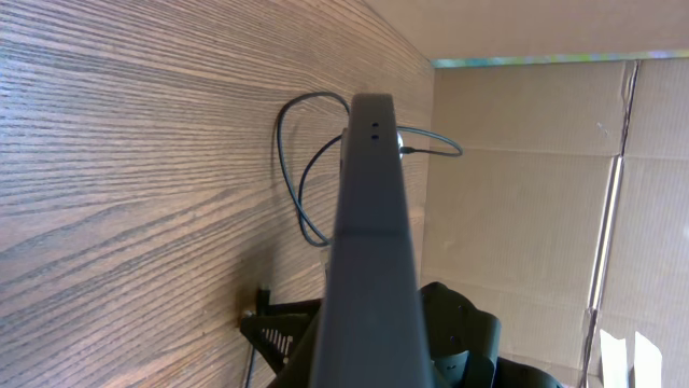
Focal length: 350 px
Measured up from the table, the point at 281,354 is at 0.054 m.
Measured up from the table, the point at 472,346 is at 0.220 m.
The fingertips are 0.197 m off the table.
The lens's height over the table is 0.237 m.
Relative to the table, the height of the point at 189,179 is 0.000 m.
